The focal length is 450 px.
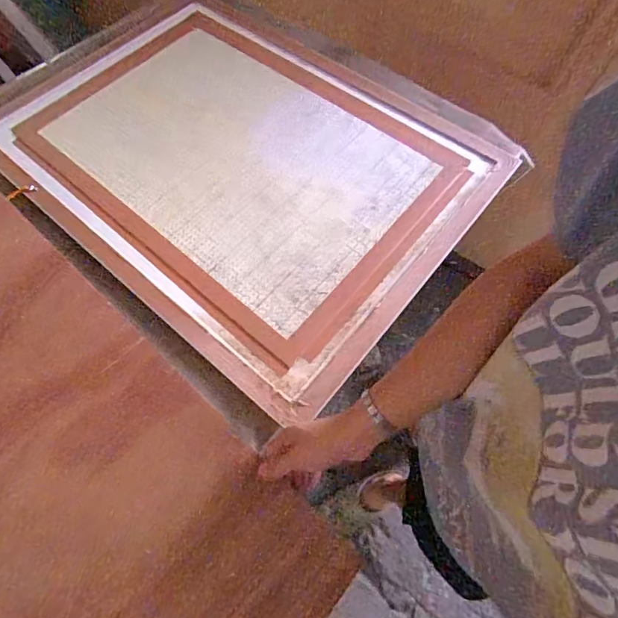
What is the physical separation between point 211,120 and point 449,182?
468 millimetres

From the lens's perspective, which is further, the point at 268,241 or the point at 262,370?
the point at 268,241

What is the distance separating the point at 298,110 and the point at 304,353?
19.41 inches

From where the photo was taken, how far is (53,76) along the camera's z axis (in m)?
0.877

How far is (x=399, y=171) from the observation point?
81.7 centimetres

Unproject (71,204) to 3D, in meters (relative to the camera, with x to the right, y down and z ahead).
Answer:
(-0.423, -0.188, 0.742)

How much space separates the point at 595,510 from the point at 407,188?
0.613 metres

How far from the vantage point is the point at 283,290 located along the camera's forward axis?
2.296 ft

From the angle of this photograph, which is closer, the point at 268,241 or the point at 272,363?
the point at 272,363

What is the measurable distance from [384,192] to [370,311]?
0.784 ft

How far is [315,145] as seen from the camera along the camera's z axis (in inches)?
32.58

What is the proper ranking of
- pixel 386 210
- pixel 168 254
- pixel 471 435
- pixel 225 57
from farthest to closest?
pixel 225 57 > pixel 386 210 > pixel 168 254 > pixel 471 435

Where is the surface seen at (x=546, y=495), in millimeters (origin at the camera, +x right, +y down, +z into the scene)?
(162, 127, 341)

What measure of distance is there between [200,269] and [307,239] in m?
0.184

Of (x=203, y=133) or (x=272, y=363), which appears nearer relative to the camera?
(x=272, y=363)

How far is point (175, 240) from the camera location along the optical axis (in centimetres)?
72.2

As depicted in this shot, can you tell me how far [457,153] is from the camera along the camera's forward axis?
2.800 ft

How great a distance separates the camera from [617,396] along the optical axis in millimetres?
294

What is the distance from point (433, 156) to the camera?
845mm

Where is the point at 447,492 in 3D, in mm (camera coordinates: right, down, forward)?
(148, 197, 527)

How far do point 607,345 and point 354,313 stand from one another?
0.418m

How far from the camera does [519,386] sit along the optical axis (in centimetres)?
38.6

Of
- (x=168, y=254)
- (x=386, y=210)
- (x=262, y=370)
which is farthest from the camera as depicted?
(x=386, y=210)
